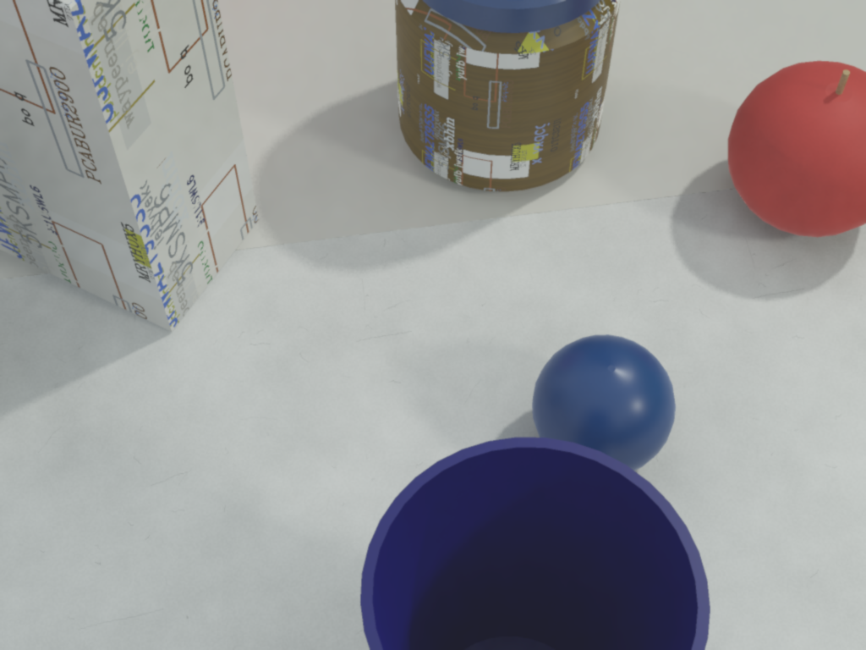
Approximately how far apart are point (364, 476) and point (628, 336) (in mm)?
115

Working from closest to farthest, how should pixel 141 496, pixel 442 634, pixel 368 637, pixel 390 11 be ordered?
pixel 368 637 < pixel 442 634 < pixel 141 496 < pixel 390 11

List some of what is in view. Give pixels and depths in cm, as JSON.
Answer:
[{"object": "ball", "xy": [605, 399], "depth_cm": 41.3}]

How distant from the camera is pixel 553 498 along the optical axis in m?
0.35

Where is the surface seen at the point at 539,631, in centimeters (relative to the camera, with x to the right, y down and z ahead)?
(3.4, 9.8, 40.7)

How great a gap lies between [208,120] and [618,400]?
0.17 meters

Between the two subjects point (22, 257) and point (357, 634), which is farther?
point (22, 257)

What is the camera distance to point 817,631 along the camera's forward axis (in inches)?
16.47

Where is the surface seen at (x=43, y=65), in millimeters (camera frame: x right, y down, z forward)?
(-115, -77, 377)

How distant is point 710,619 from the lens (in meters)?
0.42

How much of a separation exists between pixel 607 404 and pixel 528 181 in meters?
0.13

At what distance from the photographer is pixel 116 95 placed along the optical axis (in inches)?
15.12

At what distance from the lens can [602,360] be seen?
0.42 meters

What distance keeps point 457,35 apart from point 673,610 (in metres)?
0.22

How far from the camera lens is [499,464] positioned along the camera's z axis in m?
0.34

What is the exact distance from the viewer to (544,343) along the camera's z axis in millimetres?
480

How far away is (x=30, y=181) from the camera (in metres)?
0.44

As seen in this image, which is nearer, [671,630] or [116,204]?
[671,630]
